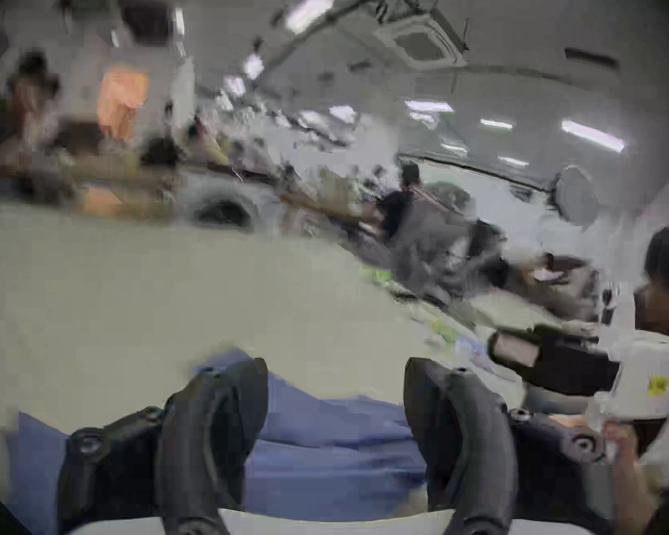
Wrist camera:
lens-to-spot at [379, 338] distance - 57 cm
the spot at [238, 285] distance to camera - 59 cm
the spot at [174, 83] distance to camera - 335 cm
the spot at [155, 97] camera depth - 323 cm
